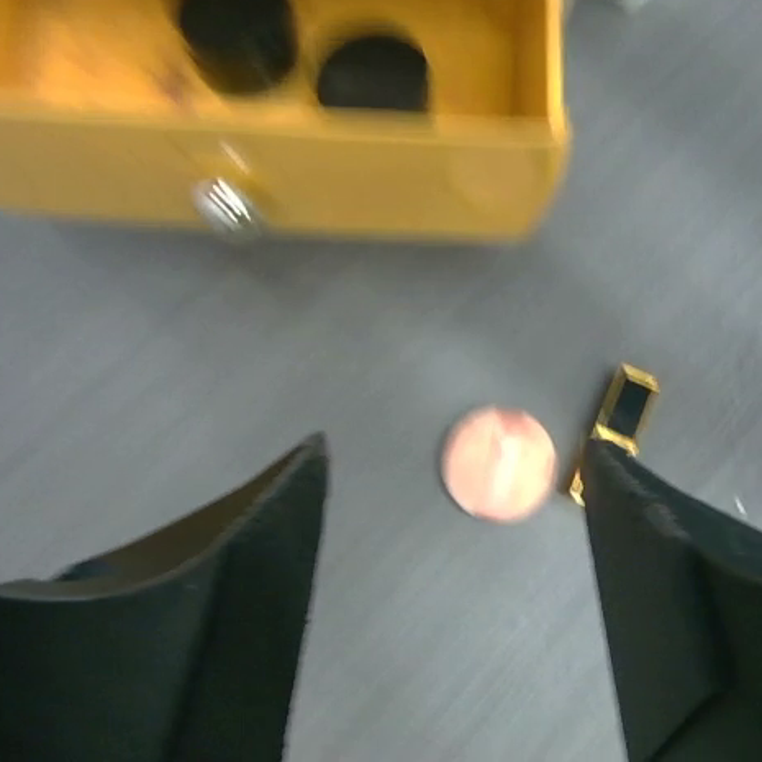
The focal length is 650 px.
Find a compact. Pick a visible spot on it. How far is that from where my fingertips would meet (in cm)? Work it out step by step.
Where the fingertips would meet: at (462, 451), depth ≈ 14.9 cm
Compact: at (498, 462), depth ≈ 33.3 cm
Ahead = object depth - fingertip depth = 33.3 - 14.9 = 18.4 cm
Right of the fingertips ≈ 1.5 cm
Down from the fingertips ≈ 2.9 cm
Distance = sqrt(ahead^2 + right^2 + down^2) = sqrt(18.4^2 + 1.5^2 + 2.9^2) = 18.7 cm
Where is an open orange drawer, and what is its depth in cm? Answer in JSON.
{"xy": [281, 154], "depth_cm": 20.3}
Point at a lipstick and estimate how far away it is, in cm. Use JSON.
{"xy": [621, 403], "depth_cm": 33.5}
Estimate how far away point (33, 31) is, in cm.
26.0
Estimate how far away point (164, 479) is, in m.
0.330
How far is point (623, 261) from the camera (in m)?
0.373
